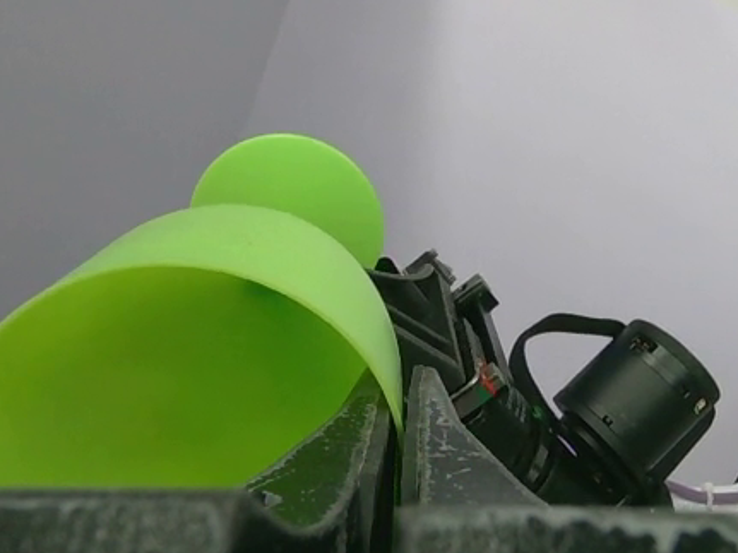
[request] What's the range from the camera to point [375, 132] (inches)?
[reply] 35.5
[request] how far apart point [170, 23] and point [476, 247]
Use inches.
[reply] 17.7
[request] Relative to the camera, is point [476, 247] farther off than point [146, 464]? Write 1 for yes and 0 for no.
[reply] 1
